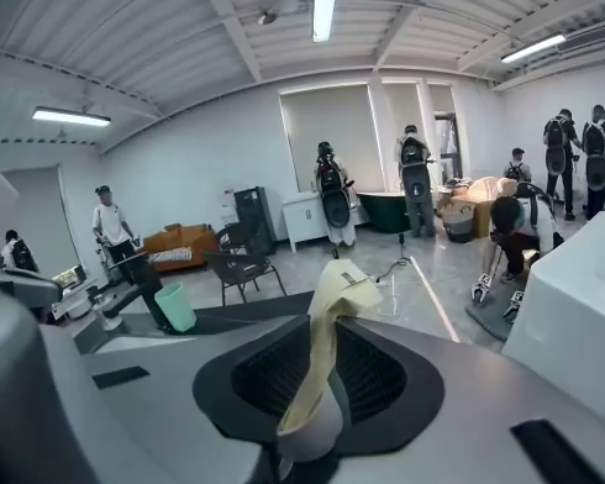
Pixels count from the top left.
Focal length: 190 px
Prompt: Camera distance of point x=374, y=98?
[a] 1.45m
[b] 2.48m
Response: b

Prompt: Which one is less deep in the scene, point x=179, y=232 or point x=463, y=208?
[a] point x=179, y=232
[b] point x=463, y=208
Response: b

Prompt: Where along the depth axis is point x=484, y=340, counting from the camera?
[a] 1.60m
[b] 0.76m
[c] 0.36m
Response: b

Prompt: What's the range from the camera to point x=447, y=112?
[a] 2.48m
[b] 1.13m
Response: a

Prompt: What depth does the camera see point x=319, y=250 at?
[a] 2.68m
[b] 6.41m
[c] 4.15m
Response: a

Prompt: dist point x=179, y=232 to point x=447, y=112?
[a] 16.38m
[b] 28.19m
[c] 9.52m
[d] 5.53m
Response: d

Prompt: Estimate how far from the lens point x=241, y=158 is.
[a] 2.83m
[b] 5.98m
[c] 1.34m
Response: a

